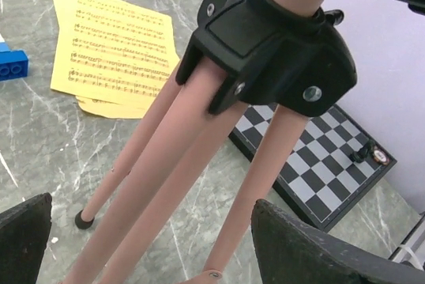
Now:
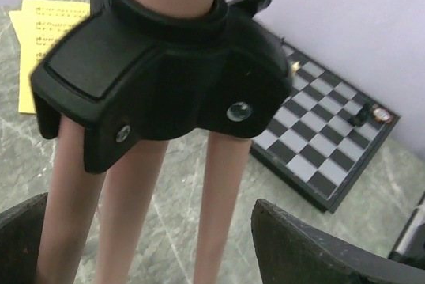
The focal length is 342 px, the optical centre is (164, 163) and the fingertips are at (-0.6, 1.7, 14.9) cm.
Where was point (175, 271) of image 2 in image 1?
[174, 260]
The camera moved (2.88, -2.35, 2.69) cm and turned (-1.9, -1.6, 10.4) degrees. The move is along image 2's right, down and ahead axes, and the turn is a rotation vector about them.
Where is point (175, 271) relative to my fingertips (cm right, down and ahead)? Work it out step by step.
Match in image 1: (174, 260)
Lens distortion: small
Without the rotation = (174, 260) rotated by (1.9, 1.6, -10.4) degrees = (200, 244)
Parallax in y = 244 - 271 = -27 px
Pixels from centre = 244 - 163 = 81 px
Depth = (focal length × move down - pixels from centre × move ahead) / parallax = (342 × (-2.35) - 81 × 2.69) / (-27) = (-803.7 - 217.89) / (-27) = -1021.59 / (-27) = 37.8 cm
Right of the camera = (x - centre x) × depth / focal length = (175 - 164) × 37.8 / 342 = 1.2 cm
Down from the camera = (y - centre y) × depth / focal length = (271 - 163) × 37.8 / 342 = 11.9 cm
Offset = (right, down, depth) - fingertips = (1.2, 11.9, 37.8) - (-0.6, 1.7, 14.9) = (1.8, 10.2, 22.9) cm
If I closed now, would that point be between the fingertips? no
